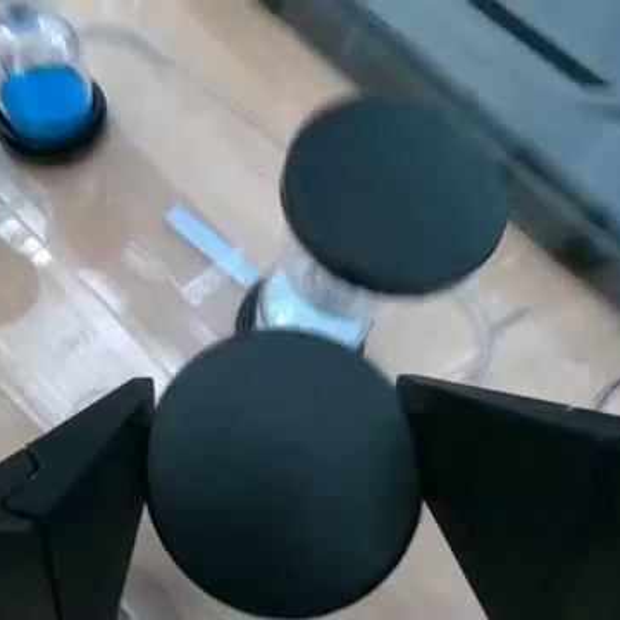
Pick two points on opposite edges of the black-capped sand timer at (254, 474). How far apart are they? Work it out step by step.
Physical span ≈ 4.1 cm
Opposite edges: (148, 474), (419, 474)
Span in pixels = 419 - 148 = 271 px
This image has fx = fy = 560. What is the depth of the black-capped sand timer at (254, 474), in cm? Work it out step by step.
Depth = focal length · physical span / span in pixels = 560 · 4.1 / 271 = 8.5 cm
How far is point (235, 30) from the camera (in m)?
0.261
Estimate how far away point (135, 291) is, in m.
0.211
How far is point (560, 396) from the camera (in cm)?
21.0
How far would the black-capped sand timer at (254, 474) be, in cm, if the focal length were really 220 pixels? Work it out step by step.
Depth = focal length · physical span / span in pixels = 220 · 4.1 / 271 = 3.3 cm
